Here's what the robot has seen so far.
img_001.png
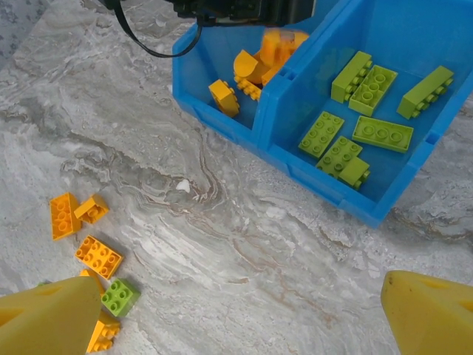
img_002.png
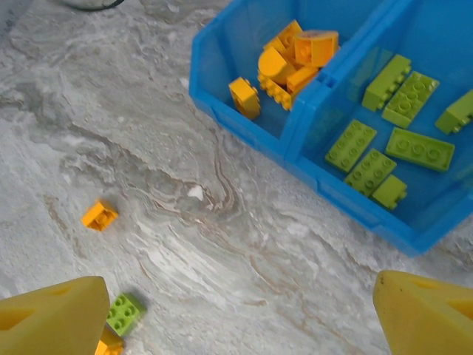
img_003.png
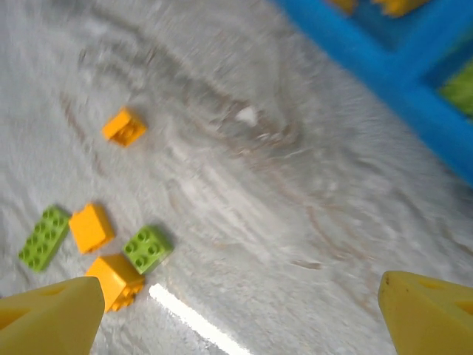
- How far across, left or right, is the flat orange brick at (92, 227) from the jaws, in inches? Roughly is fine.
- left 6 inches
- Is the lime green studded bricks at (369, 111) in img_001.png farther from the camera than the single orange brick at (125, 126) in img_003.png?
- yes
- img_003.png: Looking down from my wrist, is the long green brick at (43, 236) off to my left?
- yes
